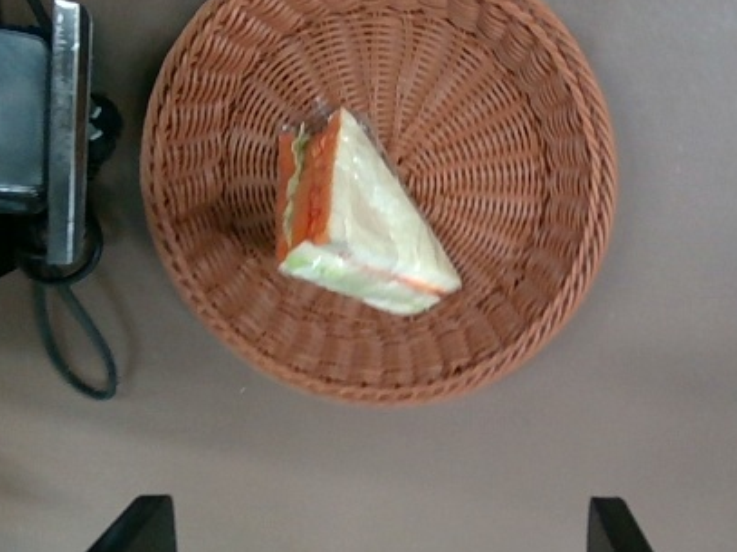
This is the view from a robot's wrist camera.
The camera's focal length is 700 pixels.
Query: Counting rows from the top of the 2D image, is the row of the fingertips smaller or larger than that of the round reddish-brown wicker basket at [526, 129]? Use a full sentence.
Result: The row number is larger for the fingertips.
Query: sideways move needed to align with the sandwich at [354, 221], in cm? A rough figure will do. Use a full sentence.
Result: The lateral shift required before the jaws line up with the sandwich at [354, 221] is 3cm to the left.
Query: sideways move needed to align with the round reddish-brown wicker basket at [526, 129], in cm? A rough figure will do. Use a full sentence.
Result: The lateral shift required before the jaws line up with the round reddish-brown wicker basket at [526, 129] is 7cm to the right.
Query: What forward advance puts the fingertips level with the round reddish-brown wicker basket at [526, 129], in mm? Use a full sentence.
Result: Moving straight along its axis, the tool tip reaches the level of the round reddish-brown wicker basket at [526, 129] after 314mm.
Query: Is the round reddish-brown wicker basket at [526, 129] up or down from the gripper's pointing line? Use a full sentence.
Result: In the tool frame, pointing straight at the round reddish-brown wicker basket at [526, 129] requires the gripper to move up.
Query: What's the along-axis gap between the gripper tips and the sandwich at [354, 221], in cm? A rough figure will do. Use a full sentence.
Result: Looking down the gripper's axis, the fingertips are behind the sandwich at [354, 221] by 23cm.
